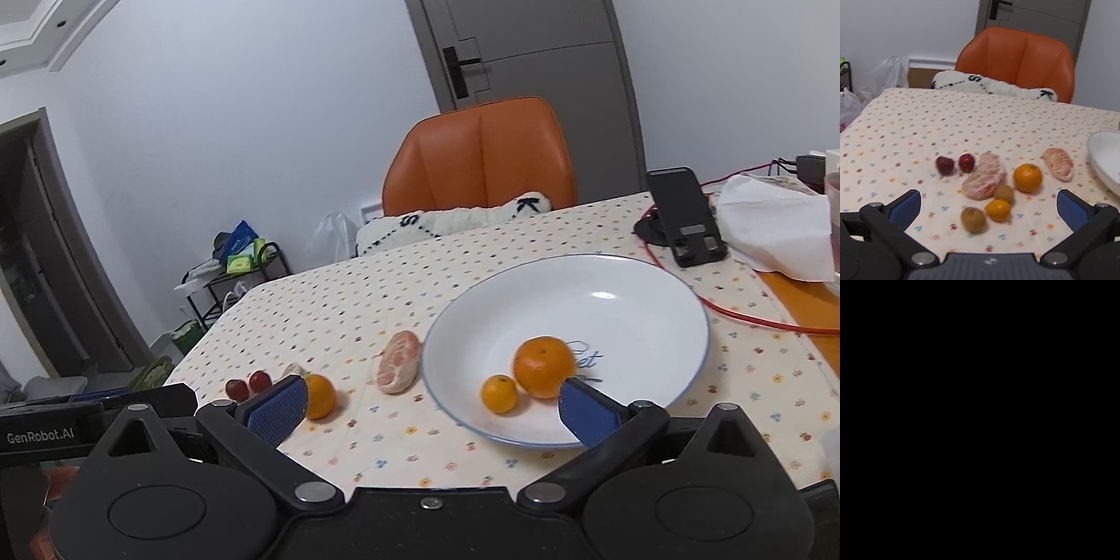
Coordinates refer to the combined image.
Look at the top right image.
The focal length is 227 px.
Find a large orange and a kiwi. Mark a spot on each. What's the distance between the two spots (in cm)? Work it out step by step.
Large orange: at (1027, 177), depth ≈ 27.8 cm
Kiwi: at (1003, 194), depth ≈ 25.5 cm
Offset across the image ≈ 3.5 cm
Depth offset = 27.8 - 25.5 = 2.3 cm
Straight-line distance = sqrt(offset across the image^2 + depth offset^2) = sqrt(3.5^2 + 2.3^2) = 4.2 cm
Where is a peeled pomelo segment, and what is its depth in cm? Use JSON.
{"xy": [985, 178], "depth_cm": 27.5}
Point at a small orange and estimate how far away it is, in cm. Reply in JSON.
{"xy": [998, 209], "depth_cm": 23.6}
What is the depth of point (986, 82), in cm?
81.5
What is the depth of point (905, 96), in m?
0.489
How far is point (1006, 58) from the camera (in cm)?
87.6
